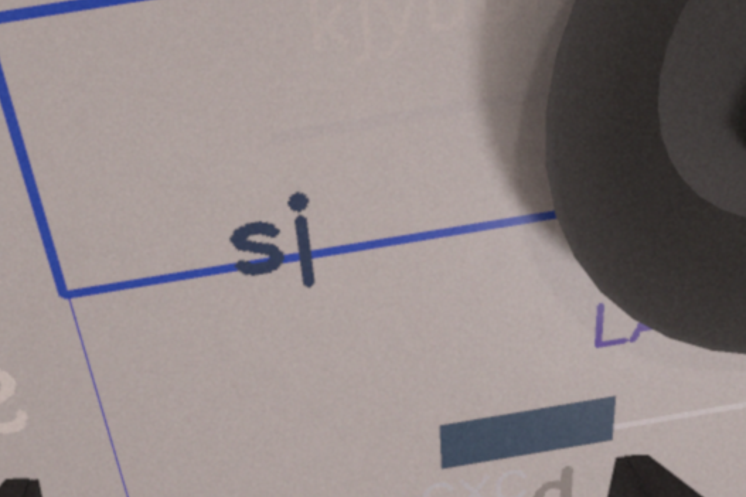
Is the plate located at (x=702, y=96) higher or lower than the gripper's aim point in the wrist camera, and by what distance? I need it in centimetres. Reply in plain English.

Move 2.7 cm up.

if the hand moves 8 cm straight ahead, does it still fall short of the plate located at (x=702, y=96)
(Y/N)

Y.

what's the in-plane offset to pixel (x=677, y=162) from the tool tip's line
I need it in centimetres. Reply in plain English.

12.2 cm right and 0.5 cm up, roughly.

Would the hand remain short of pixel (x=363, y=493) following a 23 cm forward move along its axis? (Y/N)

N.

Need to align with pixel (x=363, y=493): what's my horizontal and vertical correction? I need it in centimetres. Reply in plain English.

That's 3.0 cm right and 13.4 cm down.

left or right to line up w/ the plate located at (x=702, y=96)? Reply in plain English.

The answer is right.

